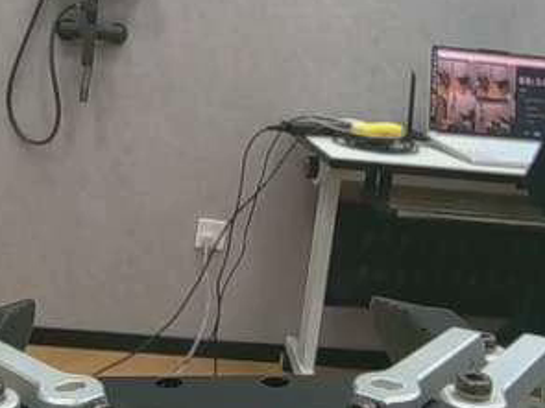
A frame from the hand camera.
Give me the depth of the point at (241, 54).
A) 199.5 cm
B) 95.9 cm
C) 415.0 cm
A) 199.5 cm
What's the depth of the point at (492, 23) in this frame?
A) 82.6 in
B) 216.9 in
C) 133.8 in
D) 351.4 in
A) 82.6 in
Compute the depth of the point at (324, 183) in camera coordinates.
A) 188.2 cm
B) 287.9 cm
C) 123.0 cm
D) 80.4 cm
A) 188.2 cm
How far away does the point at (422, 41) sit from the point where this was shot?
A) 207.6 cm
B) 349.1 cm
A) 207.6 cm
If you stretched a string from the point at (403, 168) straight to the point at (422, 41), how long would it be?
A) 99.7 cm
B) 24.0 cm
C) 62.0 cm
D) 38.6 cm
C) 62.0 cm
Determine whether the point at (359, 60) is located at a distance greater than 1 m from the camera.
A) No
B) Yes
B) Yes
